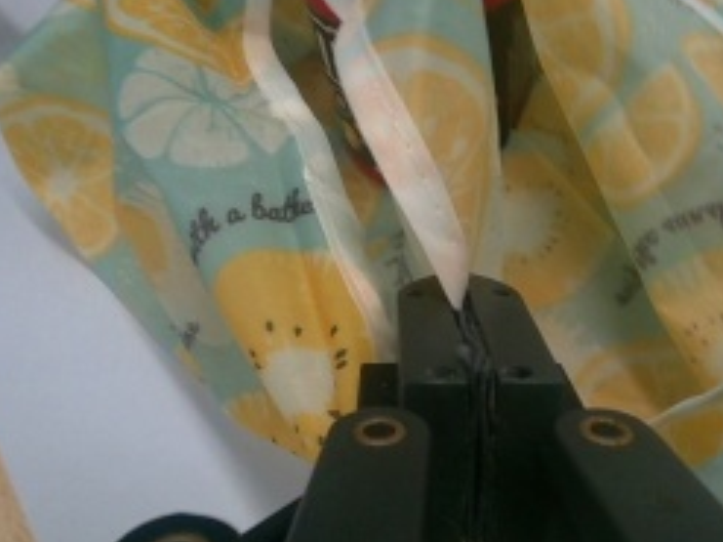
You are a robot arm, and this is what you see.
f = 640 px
Q: From where the camera sits, does pixel (x=4, y=197) lie nearer than pixel (x=115, y=259)?
Options: No | Yes
A: No
Q: Which is nearer in depth, pixel (x=578, y=297) or pixel (x=481, y=347)?
Options: pixel (x=481, y=347) | pixel (x=578, y=297)
A: pixel (x=481, y=347)
Q: Pixel (x=364, y=288) is how far from the camera?
Options: 12.6 cm | 26.9 cm | 5.9 cm
A: 12.6 cm
